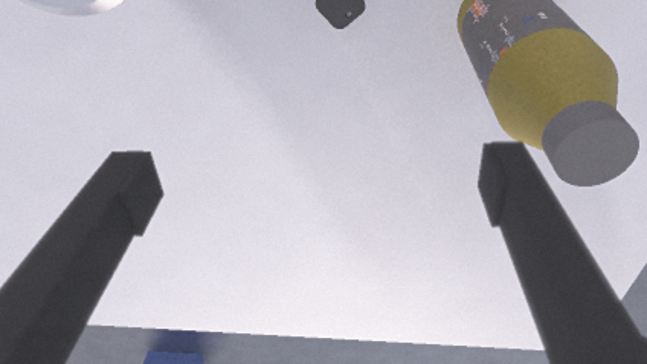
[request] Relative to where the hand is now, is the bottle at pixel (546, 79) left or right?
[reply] Right!
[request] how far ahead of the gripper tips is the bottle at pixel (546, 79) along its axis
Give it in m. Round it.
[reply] Approx. 0.08 m.
